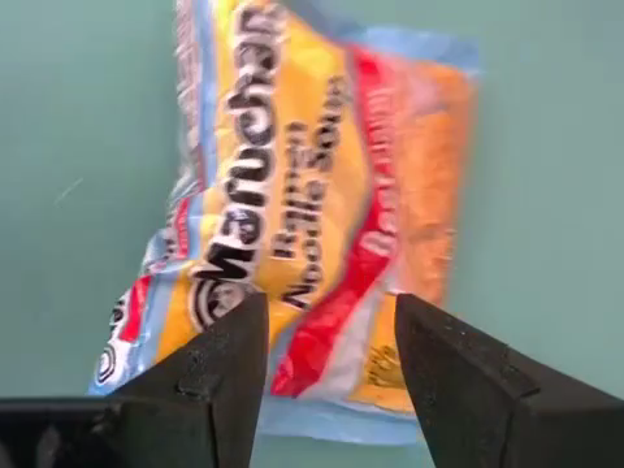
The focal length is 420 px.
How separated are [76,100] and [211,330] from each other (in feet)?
0.392

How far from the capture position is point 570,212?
0.197 meters

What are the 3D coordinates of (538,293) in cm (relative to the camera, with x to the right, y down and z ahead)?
(10.1, 2.7, 19.1)

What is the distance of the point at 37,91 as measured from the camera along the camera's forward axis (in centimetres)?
14.9

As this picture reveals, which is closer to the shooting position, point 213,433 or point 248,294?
point 213,433

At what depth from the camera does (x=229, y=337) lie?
0.078 m

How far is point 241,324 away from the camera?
84 millimetres

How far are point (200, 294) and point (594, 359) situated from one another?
18.8 centimetres

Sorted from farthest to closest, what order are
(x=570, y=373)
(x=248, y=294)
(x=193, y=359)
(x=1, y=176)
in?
1. (x=570, y=373)
2. (x=1, y=176)
3. (x=248, y=294)
4. (x=193, y=359)

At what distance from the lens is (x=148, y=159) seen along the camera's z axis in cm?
15.7

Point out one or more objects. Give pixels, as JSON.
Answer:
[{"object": "multicoloured pack", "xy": [304, 195]}]

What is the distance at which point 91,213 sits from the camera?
152 millimetres

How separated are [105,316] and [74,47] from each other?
10.1 cm

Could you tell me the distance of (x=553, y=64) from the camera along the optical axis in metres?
0.199

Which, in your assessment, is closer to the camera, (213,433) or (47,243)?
(213,433)

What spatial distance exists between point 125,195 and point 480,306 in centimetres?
15.3

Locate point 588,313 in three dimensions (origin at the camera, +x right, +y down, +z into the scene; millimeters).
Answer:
(126, 37, 197)

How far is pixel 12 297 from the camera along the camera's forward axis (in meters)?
0.145
